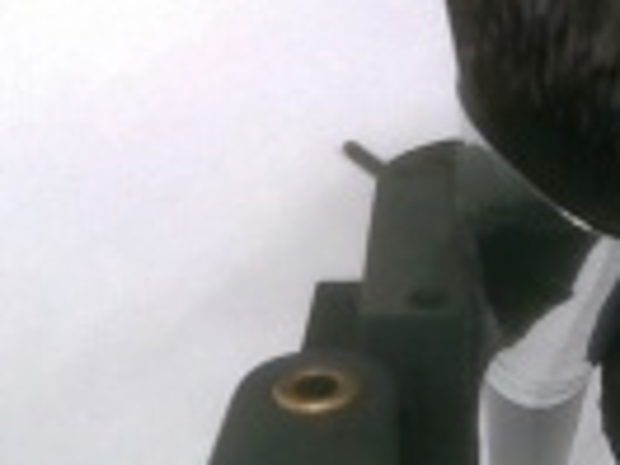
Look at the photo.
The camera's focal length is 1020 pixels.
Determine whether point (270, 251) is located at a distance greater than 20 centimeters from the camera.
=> yes
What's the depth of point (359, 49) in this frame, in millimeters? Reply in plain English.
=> Point (359, 49) is at a depth of 478 millimeters.
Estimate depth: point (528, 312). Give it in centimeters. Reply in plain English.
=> The camera sees point (528, 312) at a depth of 8.5 centimeters.
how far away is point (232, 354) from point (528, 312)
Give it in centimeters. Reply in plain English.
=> Measured point to point, point (528, 312) and point (232, 354) are 23.6 centimeters apart.
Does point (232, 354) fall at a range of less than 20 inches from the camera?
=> yes
